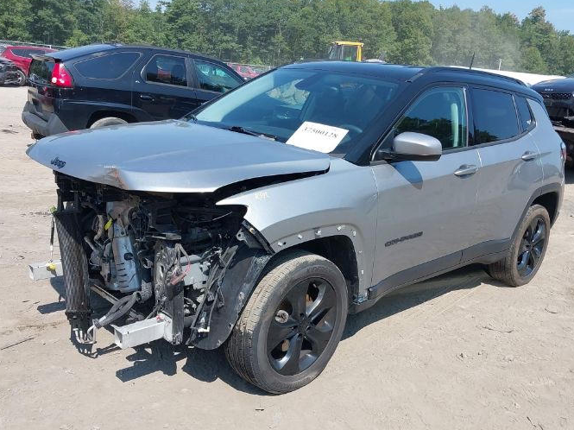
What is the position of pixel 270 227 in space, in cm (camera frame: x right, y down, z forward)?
(-9, 7, 312)

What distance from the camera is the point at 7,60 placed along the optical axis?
79.6 ft

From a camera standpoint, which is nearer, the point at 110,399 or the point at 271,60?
the point at 110,399

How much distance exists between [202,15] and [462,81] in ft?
233

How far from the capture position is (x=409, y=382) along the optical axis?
148 inches

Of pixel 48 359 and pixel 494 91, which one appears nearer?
pixel 48 359

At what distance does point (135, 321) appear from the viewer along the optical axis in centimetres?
340

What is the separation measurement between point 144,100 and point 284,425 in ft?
21.9

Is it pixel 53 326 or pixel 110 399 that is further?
pixel 53 326

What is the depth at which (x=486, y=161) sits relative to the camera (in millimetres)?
4609

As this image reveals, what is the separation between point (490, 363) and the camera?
162 inches

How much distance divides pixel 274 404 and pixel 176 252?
108cm

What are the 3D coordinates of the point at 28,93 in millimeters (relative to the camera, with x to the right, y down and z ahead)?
(-3939, -1850, 9159)

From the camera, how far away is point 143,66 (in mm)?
9010

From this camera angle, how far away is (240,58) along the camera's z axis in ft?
240

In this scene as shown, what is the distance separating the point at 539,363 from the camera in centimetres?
418

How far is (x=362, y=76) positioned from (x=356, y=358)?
2.02 metres

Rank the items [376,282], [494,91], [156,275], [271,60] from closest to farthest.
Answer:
[156,275] → [376,282] → [494,91] → [271,60]

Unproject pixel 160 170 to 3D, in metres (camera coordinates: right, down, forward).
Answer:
(-0.62, -0.22, 2.93)

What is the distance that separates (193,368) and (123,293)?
2.19 ft

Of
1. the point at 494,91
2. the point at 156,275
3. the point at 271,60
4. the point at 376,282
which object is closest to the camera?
the point at 156,275

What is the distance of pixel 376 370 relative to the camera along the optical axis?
387 cm

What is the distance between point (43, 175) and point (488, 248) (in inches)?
252
